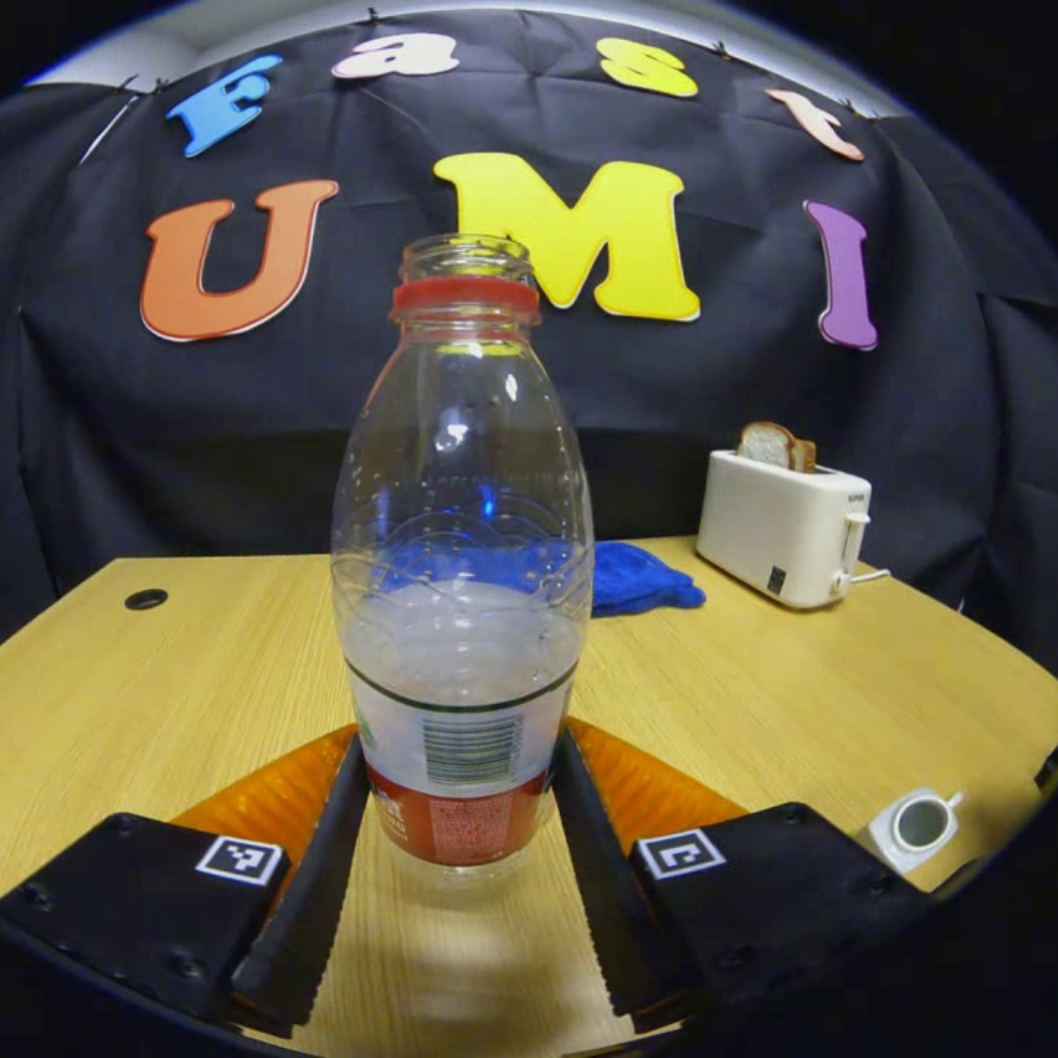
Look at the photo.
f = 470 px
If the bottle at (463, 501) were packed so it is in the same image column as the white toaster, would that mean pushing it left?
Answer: no
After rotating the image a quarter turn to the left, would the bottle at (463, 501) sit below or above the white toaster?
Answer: below
